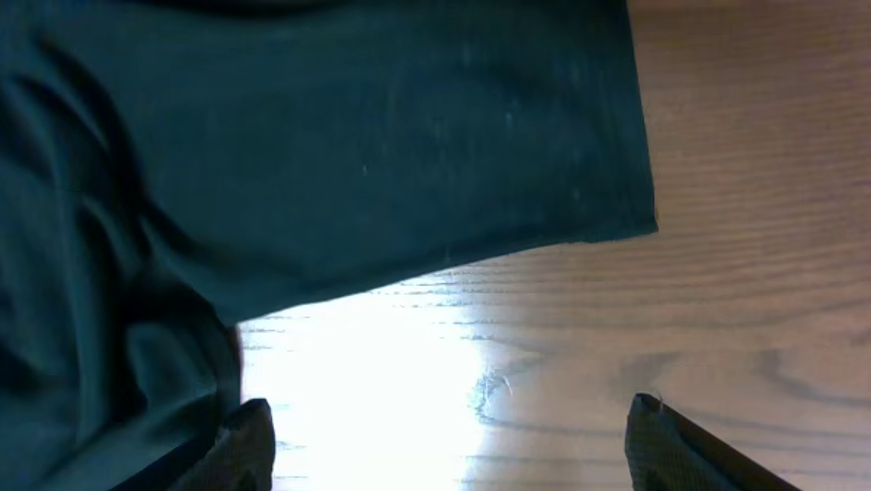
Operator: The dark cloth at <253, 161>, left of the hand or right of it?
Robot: left
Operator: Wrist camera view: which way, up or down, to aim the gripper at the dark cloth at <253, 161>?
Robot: up
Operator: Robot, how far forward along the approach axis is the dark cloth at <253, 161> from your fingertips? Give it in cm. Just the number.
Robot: 16.9
